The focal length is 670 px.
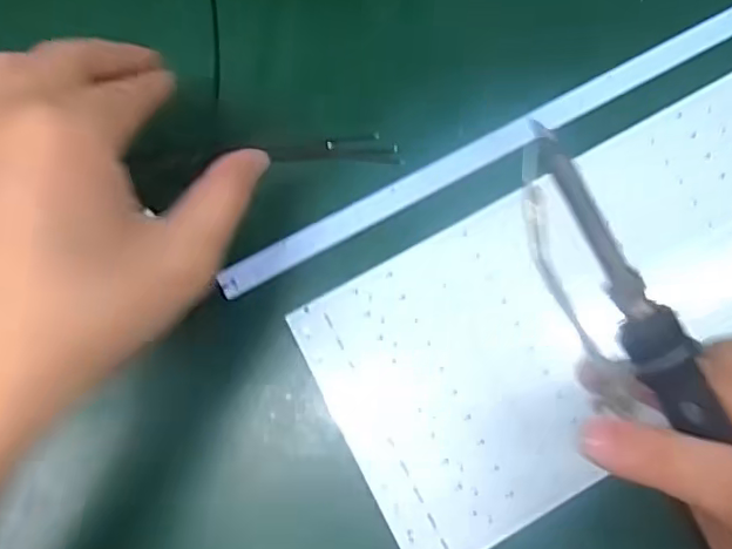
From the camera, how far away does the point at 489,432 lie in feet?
0.950

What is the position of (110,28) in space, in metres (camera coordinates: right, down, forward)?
(-0.180, -0.178, 0.504)

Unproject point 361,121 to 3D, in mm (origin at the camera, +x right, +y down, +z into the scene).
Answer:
(-1, -76, 332)

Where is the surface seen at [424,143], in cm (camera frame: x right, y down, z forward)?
(3.0, -6.5, 32.4)

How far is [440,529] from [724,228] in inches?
7.33

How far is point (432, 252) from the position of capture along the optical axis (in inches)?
12.17

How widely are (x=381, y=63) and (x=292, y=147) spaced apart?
63mm

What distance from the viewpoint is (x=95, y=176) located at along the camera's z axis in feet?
0.753

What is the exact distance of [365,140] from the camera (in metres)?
0.328

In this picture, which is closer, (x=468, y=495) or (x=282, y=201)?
(x=468, y=495)

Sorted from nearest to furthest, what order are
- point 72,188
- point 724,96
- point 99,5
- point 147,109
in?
1. point 72,188
2. point 147,109
3. point 724,96
4. point 99,5

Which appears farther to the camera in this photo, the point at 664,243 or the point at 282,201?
the point at 282,201

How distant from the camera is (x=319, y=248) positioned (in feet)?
1.054

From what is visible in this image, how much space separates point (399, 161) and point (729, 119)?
16.2cm

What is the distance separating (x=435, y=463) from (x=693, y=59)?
0.230 metres

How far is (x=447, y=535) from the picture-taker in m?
0.282

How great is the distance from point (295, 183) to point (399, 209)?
0.052 metres

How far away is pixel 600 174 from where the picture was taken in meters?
0.302

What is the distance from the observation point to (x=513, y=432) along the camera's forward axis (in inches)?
11.31

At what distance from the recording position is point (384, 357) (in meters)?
0.302

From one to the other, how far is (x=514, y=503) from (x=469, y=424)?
38mm

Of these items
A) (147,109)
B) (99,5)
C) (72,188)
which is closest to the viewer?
(72,188)

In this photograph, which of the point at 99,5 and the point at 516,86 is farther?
the point at 99,5
